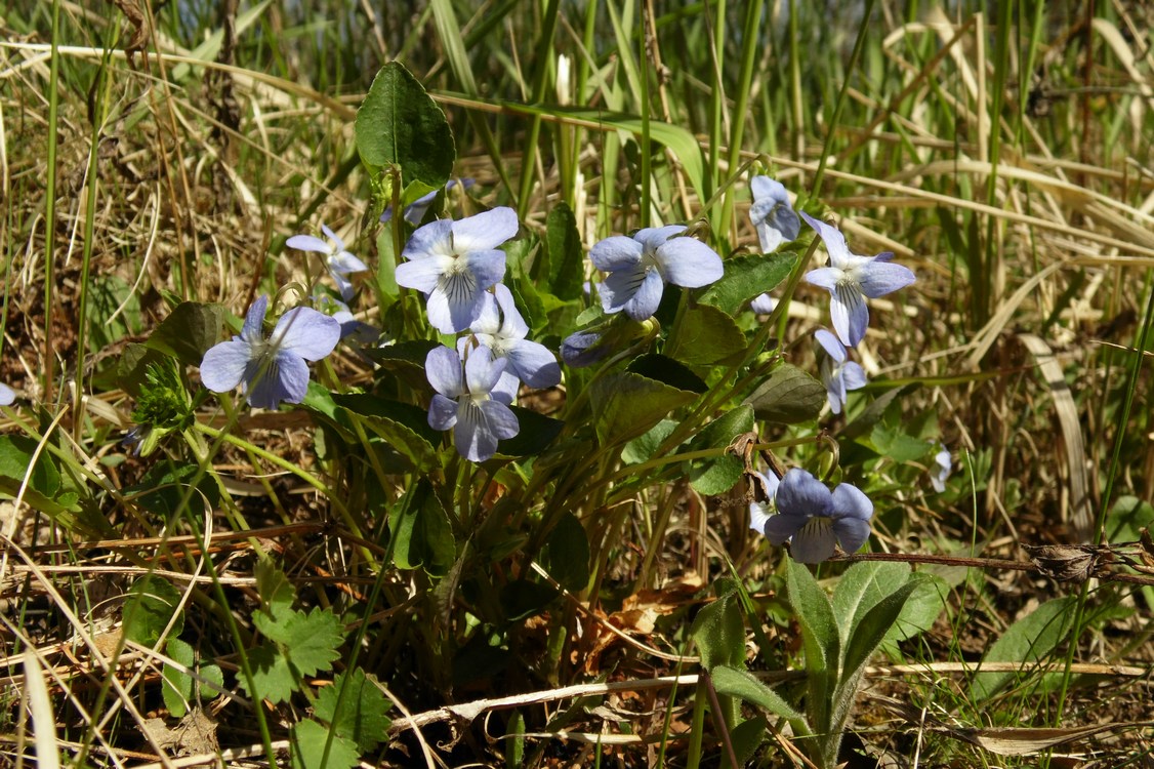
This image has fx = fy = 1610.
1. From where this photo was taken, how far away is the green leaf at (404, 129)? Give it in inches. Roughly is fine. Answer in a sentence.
From the look of it, the green leaf at (404, 129) is 10 inches from the camera.
